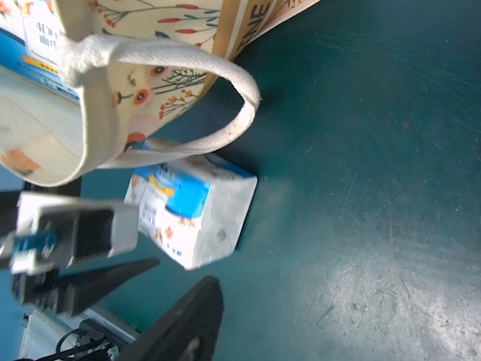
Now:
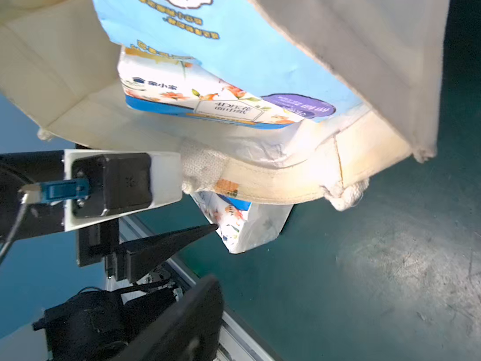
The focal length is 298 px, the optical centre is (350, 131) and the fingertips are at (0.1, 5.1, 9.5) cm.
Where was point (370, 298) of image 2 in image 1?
[313, 302]
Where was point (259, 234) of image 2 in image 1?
[214, 246]
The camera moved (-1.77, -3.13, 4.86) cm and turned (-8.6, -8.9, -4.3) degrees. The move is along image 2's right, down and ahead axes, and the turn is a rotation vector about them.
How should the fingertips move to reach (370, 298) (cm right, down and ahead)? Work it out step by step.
Same point in image 1: (313, 302)
Lens distortion: small
Corrected for the turn = (313, 302) rotated by (8.6, 8.9, 4.3) degrees = (350, 244)
Disparity in y = 244 - 298 = -54 px
Pixels from centre = 244 - 131 = 113 px
Depth = (focal length * move down - pixels from centre * move ahead) / disparity = (298 * (-3.13) - 113 * 4.86) / (-54) = (-932.74 - 549.18) / (-54) = -1481.92 / (-54) = 27.4 cm
Right of the camera: about 1.8 cm
Down from the camera: about 14.4 cm
Offset = (right, down, depth) - fingertips = (1.8, 14.4, 27.4) - (0.1, 5.1, 9.5) = (1.7, 9.3, 17.9) cm
Is that point where the fingertips would close? no
